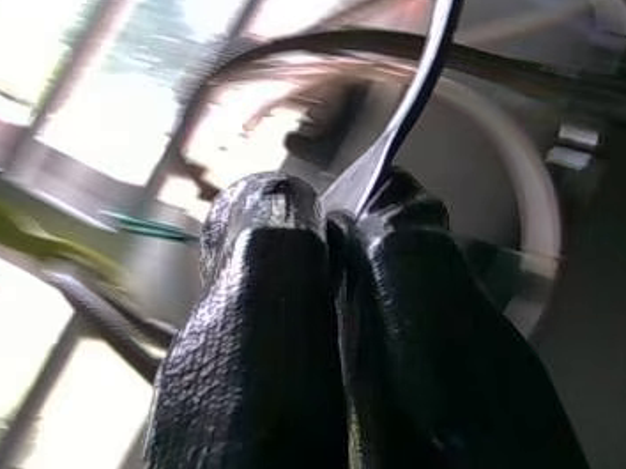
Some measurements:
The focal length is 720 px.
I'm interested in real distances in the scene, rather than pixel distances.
Prompt: What's the distance between the spot at x=313, y=133 and the spot at x=25, y=448? Reply in plain English.
Response: A straight line from the spot at x=313, y=133 to the spot at x=25, y=448 would be 31.5 centimetres long.

Prompt: What's the distance between the spot at x=435, y=236 and the spot at x=168, y=264? Reply in plain English.
Response: A straight line from the spot at x=435, y=236 to the spot at x=168, y=264 would be 43.7 centimetres long.

Prompt: What's the distance between the spot at x=564, y=264 and the spot at x=564, y=450? Reply in plain English.
Response: A straight line from the spot at x=564, y=264 to the spot at x=564, y=450 would be 39.8 centimetres long.

Prompt: Tell me how far into the scene the spot at x=168, y=264 sits, measured from the camera. Reply in plain English.
Response: The distance between the camera and the spot at x=168, y=264 comes out to 50.1 centimetres.

Prompt: hey which is further back, the spot at x=25, y=448 or the spot at x=296, y=46
Reply in plain English.
Response: In this photo, of the spot at x=25, y=448 and the spot at x=296, y=46, the more distant one is the spot at x=25, y=448.

